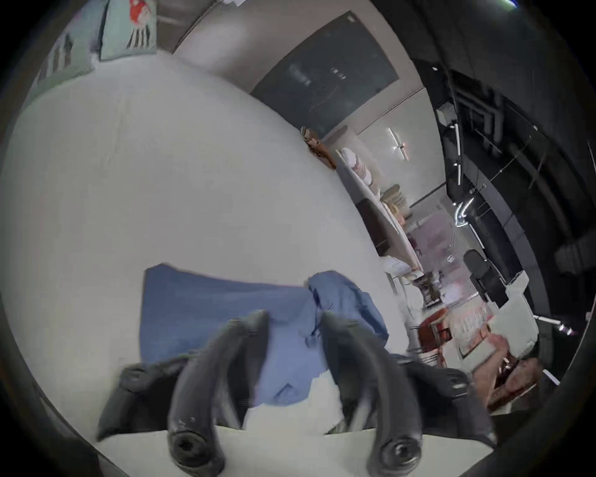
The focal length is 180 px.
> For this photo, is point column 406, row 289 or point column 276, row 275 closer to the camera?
Point column 276, row 275
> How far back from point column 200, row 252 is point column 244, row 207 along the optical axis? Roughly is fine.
105 mm
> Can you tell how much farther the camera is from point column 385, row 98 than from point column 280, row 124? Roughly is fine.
1347 mm
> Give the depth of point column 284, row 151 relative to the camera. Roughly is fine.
637 mm
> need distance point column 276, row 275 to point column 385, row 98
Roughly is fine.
3527 mm
